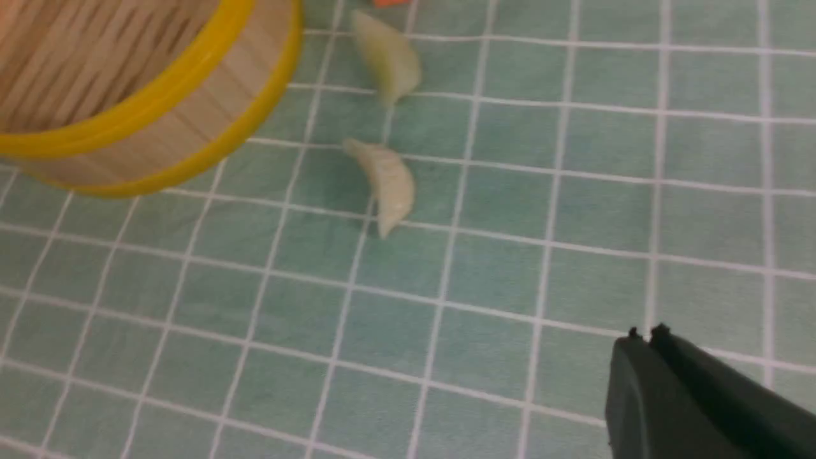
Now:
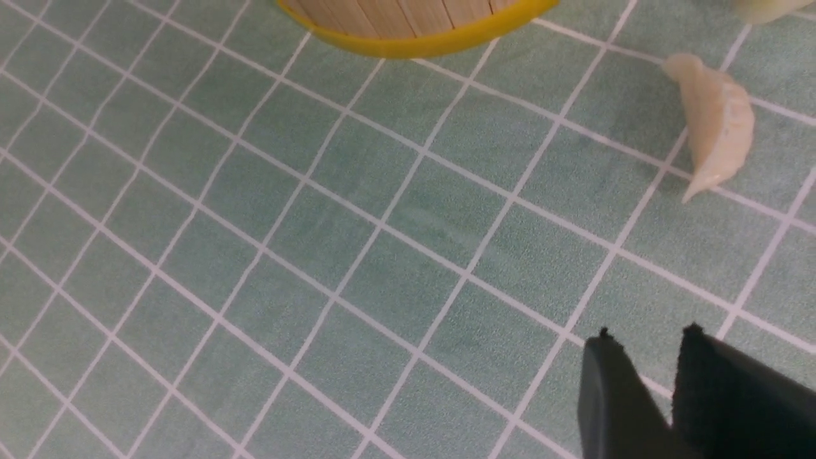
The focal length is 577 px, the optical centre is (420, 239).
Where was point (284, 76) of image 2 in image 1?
[56, 232]
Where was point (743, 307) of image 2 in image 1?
[446, 299]
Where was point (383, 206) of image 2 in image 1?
[165, 311]
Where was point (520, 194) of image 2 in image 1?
[272, 267]
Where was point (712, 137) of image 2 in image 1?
[381, 189]
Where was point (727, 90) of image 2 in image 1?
[376, 155]
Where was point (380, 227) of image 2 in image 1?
[167, 328]
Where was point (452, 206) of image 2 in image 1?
[223, 293]
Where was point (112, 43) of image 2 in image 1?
out of view
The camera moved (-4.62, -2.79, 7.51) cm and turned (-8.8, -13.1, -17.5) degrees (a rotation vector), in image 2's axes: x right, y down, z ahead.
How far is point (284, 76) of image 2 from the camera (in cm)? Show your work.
Same point in image 1: (56, 232)
Lens distortion: small
With the camera's turn undone = (56, 232) rotated by (8.8, 13.1, 17.5) degrees = (241, 67)
Disparity in x = 241 − 284 = -43 px
Pixels from centre = 241 − 420 = -179 px
Depth = (focal length × move right − pixels from centre × move ahead) / disparity = (577 × (-4.62) − (-179) × 7.51) / (-43) = (-2665.74 − (-1344.29)) / (-43) = -1321.45 / (-43) = 30.7 cm
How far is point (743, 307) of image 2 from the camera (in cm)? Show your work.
Same point in image 1: (446, 299)
Lens distortion: small
With the camera's turn undone = (446, 299) rotated by (8.8, 13.1, 17.5) degrees = (573, 237)
Disparity in x = 573 − 743 = -170 px
Pixels from centre = 573 − 420 = 153 px
Depth = (focal length × move right − pixels from centre × move ahead) / disparity = (577 × (-4.62) − 153 × 7.51) / (-170) = (-2665.74 − 1149.03) / (-170) = -3814.77 / (-170) = 22.4 cm
